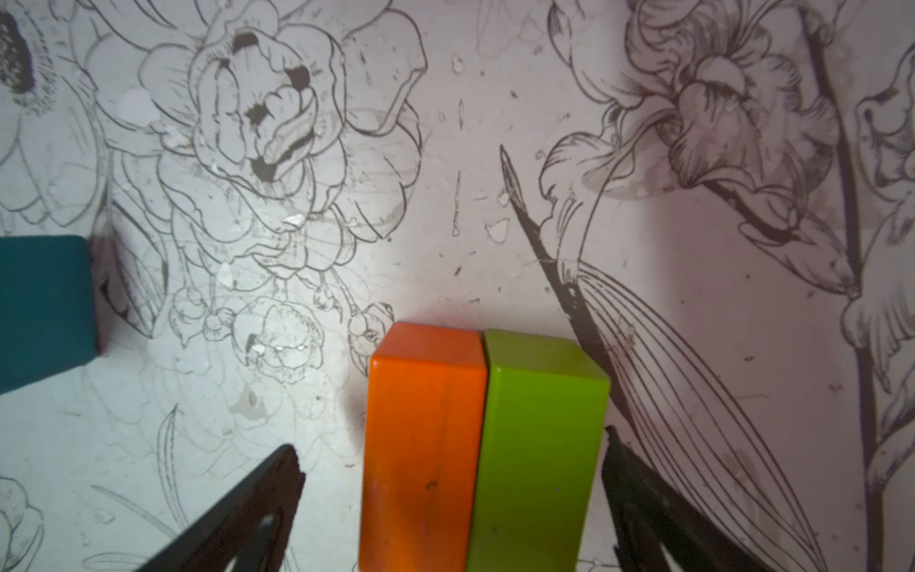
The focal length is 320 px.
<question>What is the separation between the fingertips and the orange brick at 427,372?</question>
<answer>The straight-line distance between the gripper tips and the orange brick at 427,372 is 3.3 cm.</answer>
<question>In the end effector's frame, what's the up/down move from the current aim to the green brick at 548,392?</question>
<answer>In the gripper frame, the vertical correction needed to align with the green brick at 548,392 is 2.9 cm up.</answer>
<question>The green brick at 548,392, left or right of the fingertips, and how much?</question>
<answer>The left/right gap between the gripper fingers and the green brick at 548,392 measures 2.4 cm to the right.</answer>
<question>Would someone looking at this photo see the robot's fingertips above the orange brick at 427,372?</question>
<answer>No.</answer>
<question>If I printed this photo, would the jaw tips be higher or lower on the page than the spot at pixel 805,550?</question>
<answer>In the photo, the jaw tips appear higher than the spot at pixel 805,550.</answer>
